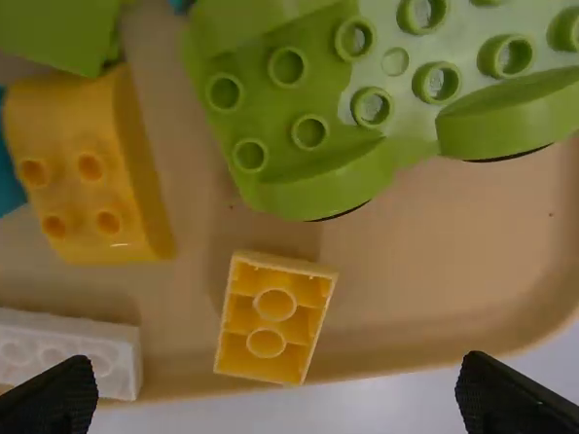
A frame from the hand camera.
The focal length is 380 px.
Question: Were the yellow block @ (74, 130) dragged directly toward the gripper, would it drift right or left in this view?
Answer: Right.

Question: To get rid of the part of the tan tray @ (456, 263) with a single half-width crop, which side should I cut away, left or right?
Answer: Right.

